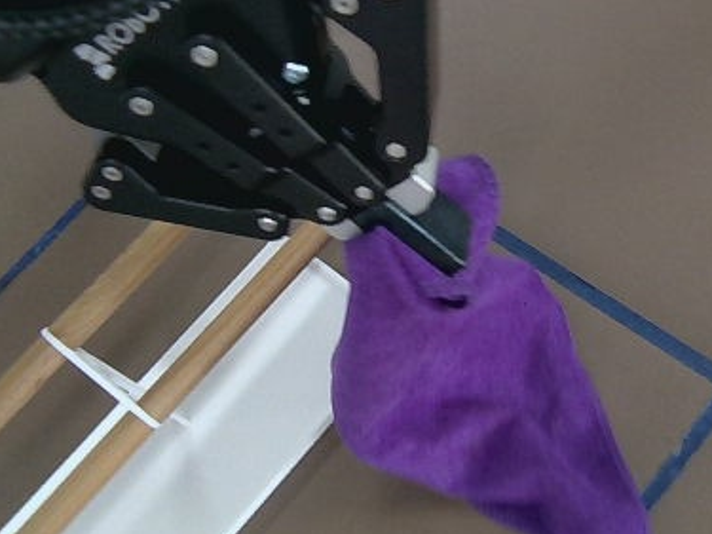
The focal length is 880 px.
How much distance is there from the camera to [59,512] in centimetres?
39.8

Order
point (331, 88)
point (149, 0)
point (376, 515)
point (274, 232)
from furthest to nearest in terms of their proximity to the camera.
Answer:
1. point (376, 515)
2. point (274, 232)
3. point (331, 88)
4. point (149, 0)

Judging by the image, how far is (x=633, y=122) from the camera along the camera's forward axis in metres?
0.521

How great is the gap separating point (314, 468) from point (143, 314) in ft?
0.512

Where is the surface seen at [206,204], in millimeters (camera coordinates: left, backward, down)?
(41, -245, -17)

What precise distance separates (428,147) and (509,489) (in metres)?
0.243

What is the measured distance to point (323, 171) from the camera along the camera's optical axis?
236 mm

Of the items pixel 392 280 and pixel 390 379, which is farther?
pixel 390 379

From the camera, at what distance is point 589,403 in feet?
1.448

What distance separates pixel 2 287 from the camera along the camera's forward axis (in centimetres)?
60.0

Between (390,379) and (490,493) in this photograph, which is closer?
(390,379)

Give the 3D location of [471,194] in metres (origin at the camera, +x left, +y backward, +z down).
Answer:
(-0.038, -0.287, -0.024)

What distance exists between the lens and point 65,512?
0.399 meters

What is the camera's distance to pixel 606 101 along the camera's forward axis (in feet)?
1.747

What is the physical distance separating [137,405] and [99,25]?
0.246 meters

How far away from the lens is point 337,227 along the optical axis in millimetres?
258

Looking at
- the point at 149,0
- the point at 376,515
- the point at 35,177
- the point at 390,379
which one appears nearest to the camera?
the point at 149,0

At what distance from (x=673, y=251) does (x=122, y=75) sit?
35.6 cm

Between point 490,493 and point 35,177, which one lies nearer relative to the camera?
point 490,493

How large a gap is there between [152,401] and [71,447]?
6.03 inches

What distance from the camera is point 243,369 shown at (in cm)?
52.0

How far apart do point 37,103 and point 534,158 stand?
370 millimetres

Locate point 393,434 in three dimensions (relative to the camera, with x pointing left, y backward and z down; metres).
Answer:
(-0.017, -0.390, 0.075)
